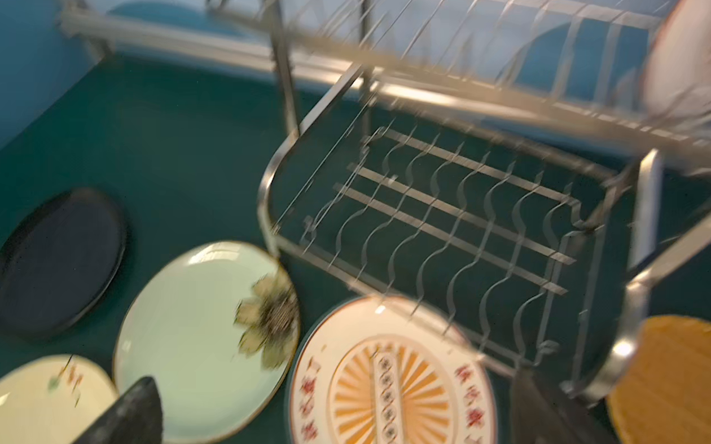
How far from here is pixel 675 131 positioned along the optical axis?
15.7cm

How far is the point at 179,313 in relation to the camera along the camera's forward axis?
443 mm

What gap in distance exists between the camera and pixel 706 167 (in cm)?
16.1

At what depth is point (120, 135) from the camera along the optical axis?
23.94 inches

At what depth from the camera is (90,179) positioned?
22.10 inches

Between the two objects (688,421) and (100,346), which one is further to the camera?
(100,346)

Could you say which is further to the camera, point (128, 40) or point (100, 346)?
point (128, 40)

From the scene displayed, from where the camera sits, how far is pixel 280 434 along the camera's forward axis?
39.2cm

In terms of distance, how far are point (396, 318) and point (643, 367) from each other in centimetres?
23.6

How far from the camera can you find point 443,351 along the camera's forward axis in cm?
42.4

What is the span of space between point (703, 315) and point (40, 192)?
874mm

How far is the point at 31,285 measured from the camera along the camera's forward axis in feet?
1.539

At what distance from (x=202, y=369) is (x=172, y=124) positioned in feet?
1.295

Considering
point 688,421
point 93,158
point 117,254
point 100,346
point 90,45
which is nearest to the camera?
point 688,421

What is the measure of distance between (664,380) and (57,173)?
812 millimetres

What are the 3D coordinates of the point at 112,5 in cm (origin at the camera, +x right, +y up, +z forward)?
(-47.1, 39.0, 65.8)

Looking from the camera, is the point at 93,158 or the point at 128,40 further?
the point at 128,40

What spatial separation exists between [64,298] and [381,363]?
39.8cm

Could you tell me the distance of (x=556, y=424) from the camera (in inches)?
3.34

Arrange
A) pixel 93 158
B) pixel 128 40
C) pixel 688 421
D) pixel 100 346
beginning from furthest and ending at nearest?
pixel 128 40 > pixel 93 158 > pixel 100 346 > pixel 688 421

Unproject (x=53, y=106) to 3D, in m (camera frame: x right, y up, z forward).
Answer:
(-0.567, 0.201, 0.648)

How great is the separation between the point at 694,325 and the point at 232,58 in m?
0.672

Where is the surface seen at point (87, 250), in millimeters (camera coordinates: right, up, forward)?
(-366, -35, 495)
